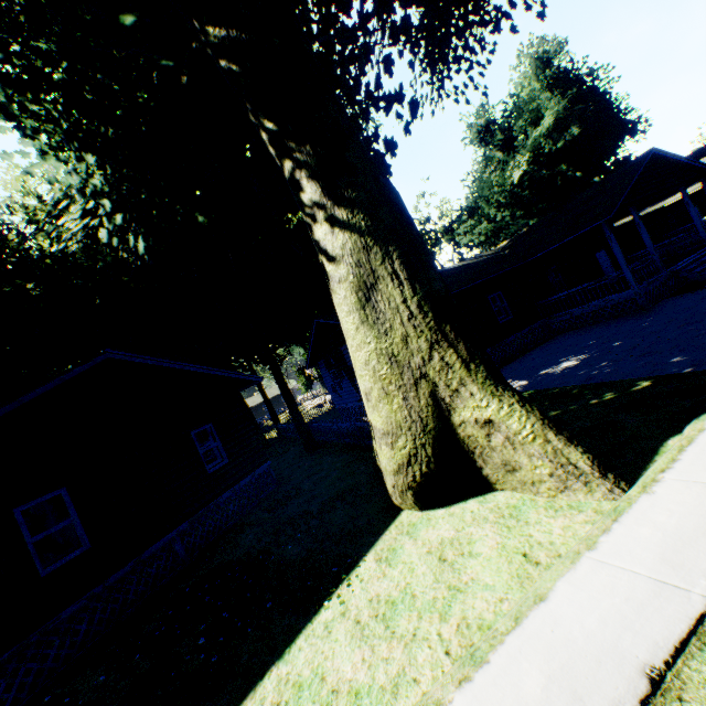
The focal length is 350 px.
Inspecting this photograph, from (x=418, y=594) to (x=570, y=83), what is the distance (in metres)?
53.8

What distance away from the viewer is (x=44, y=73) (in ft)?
36.4

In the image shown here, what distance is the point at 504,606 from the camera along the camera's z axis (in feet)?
13.5

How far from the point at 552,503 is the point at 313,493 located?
7.84m

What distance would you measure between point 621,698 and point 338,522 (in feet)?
21.1

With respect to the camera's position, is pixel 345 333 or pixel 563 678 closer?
pixel 563 678

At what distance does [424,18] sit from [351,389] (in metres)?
19.0

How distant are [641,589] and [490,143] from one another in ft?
181

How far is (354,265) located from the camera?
7.55m

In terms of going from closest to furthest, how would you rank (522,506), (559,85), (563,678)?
1. (563,678)
2. (522,506)
3. (559,85)

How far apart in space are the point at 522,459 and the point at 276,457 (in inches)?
748

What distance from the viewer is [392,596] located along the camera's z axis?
5.14 m

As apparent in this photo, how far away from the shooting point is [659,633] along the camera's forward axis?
303 centimetres

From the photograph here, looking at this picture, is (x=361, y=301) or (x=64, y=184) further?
(x=64, y=184)

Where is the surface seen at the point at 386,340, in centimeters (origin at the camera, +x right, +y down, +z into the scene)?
(70, -26, 737)

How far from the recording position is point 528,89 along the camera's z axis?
4028 centimetres

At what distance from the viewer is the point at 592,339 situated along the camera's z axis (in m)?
14.9

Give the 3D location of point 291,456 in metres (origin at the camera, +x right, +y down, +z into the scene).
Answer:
(-3.54, 5.96, 20.41)

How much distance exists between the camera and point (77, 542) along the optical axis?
16.5 m

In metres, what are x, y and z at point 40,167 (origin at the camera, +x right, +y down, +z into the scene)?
(-9.61, -5.71, 10.84)

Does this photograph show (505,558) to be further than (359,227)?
No

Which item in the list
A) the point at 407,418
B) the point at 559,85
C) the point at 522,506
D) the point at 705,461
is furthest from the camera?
the point at 559,85

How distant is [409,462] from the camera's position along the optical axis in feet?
23.4
